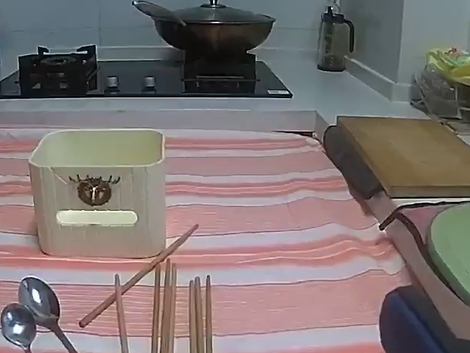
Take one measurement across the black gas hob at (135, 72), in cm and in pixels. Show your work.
True size ≈ 69.8 cm
Endpoints: (14, 73), (271, 71)
Size in the image = √((271 − 14)² + (73 − 71)²) = 257 px
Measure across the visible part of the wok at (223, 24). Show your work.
True size ≈ 29.4 cm
Endpoints: (155, 24), (272, 24)
Size in the image = 272 − 155 = 117 px
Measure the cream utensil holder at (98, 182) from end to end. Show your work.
True size ≈ 15.5 cm
Endpoints: (33, 194), (165, 192)
Size in the image = √((165 − 33)² + (194 − 192)²) = 132 px
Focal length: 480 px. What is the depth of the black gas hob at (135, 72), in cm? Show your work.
Distance = focal length × true size ÷ size in the image = 480 × 69.8 ÷ 257 = 130.4 cm
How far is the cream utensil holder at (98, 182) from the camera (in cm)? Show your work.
Distance = focal length × true size ÷ size in the image = 480 × 15.5 ÷ 132 = 56.4 cm
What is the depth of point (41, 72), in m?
1.19
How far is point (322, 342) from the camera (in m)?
0.42
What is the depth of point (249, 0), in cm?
145.9
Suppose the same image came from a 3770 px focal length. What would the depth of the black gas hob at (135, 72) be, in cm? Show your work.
Distance = focal length × true size ÷ size in the image = 3770 × 69.8 ÷ 257 = 1023.9 cm
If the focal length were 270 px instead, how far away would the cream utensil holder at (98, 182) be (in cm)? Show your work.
Distance = focal length × true size ÷ size in the image = 270 × 15.5 ÷ 132 = 31.7 cm
